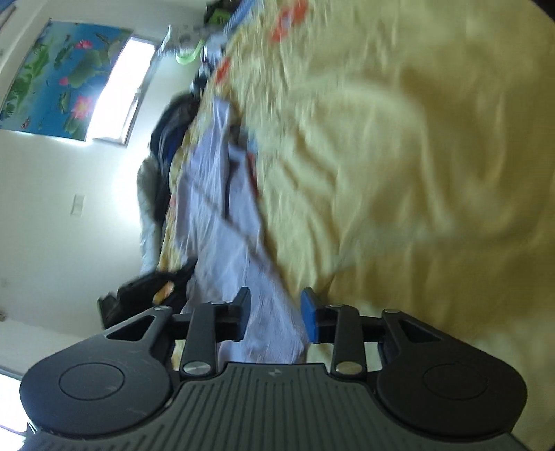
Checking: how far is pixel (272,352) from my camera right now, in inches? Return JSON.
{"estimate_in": 7}
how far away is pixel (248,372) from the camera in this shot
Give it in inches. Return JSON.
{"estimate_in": 2}
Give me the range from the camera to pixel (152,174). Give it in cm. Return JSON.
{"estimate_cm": 117}
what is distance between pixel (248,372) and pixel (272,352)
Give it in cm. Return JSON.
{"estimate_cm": 14}
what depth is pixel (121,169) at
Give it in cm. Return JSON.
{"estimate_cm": 184}
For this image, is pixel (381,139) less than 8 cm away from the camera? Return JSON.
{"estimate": false}
